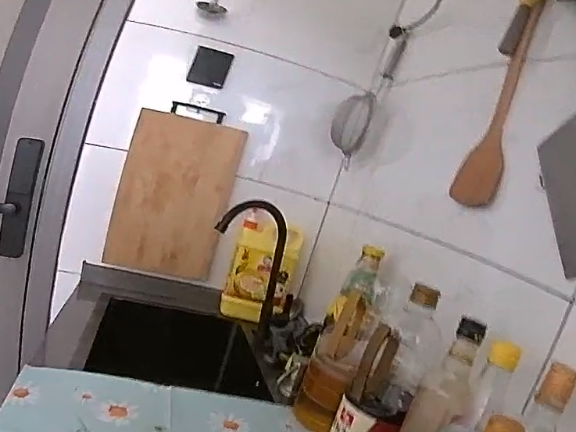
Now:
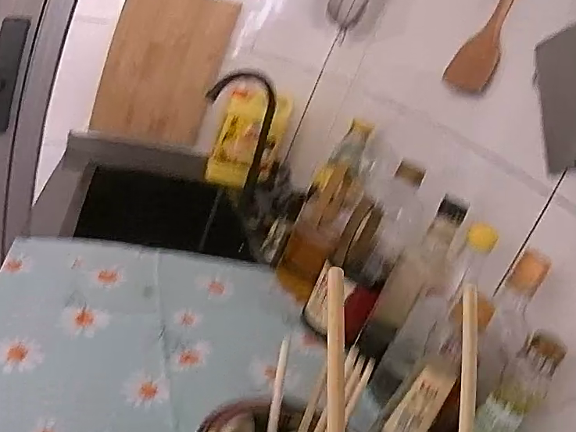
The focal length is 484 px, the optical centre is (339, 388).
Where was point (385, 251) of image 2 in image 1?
[405, 380]
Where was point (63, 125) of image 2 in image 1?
[77, 254]
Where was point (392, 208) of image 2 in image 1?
[409, 334]
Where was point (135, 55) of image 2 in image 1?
[146, 184]
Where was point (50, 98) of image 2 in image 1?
[64, 222]
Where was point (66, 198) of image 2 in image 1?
[78, 330]
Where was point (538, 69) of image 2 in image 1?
[543, 169]
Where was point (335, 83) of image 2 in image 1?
[344, 211]
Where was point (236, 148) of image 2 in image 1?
[249, 281]
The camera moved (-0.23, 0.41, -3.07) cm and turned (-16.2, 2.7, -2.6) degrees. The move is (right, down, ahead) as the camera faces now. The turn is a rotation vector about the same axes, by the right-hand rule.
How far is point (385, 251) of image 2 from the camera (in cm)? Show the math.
Same point in image 1: (405, 380)
Lens distortion: small
With the camera's turn undone = (405, 380) rotated by (16.2, -2.7, 2.6) degrees = (388, 242)
Disparity in y = 242 - 251 = -9 px, too small to triangulate
Estimated depth ~ 57.9 cm
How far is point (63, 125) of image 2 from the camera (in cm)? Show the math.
Same point in image 1: (77, 254)
Lens distortion: too large to triangulate
Estimated depth ~ 84.4 cm
